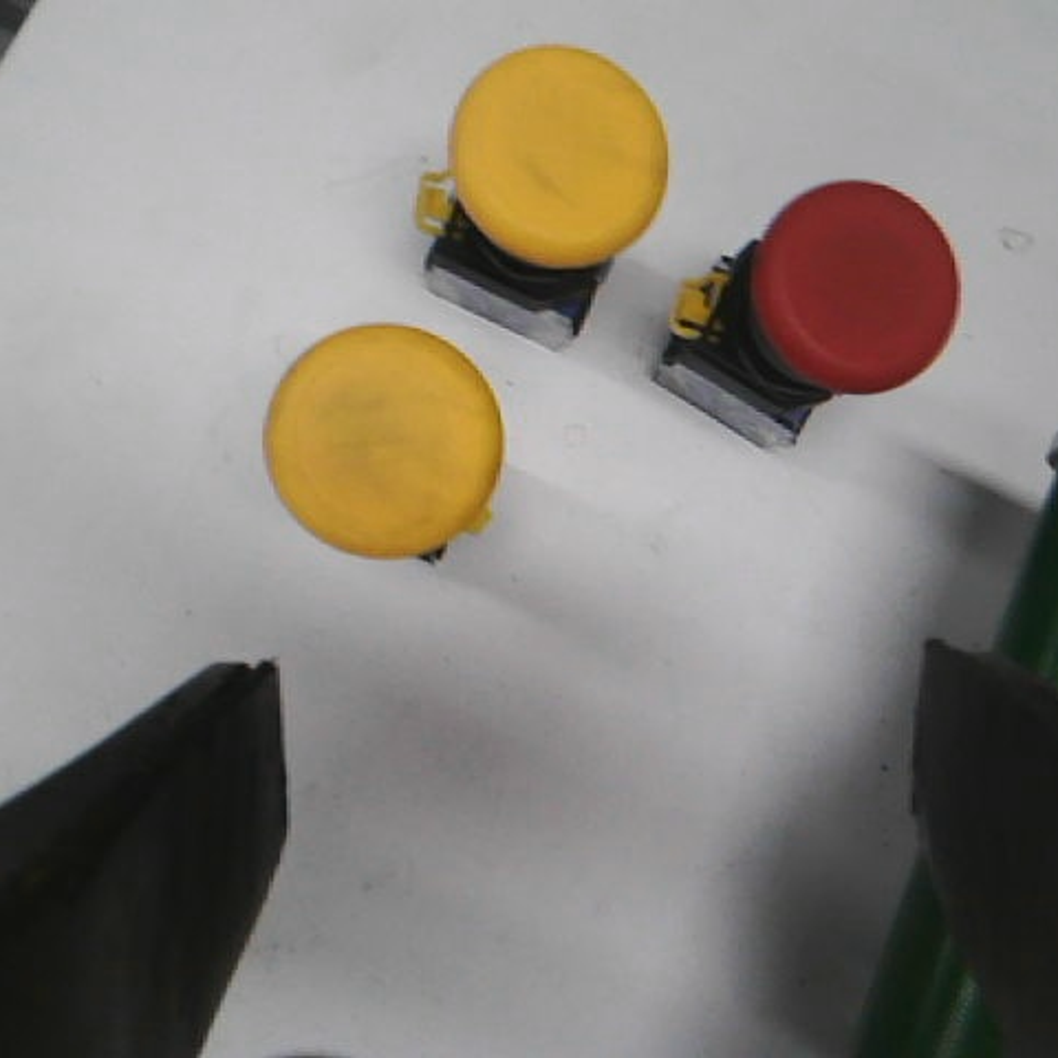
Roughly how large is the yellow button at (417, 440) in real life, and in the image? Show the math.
Physical span ≈ 3.7 cm
Edges: (267, 440), (501, 440)
Apparent span = 501 - 267 = 234 px
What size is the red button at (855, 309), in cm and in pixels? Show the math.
Physical span ≈ 3.8 cm
Edges: (855, 181), (855, 391)
Apparent span = 391 - 181 = 210 px
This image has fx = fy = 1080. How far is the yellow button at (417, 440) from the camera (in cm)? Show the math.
Distance = focal length * physical span / apparent span = 1080 * 3.7 / 234 = 17.1 cm
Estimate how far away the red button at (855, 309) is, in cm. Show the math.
Distance = focal length * physical span / apparent span = 1080 * 3.8 / 210 = 19.5 cm
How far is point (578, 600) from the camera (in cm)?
25.2
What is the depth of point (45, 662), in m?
0.230
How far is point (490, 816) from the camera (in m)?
0.244
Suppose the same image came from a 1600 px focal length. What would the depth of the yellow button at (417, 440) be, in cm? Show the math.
Distance = focal length * physical span / apparent span = 1600 * 3.7 / 234 = 25.3 cm
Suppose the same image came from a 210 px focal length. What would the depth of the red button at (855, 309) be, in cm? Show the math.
Distance = focal length * physical span / apparent span = 210 * 3.8 / 210 = 3.8 cm
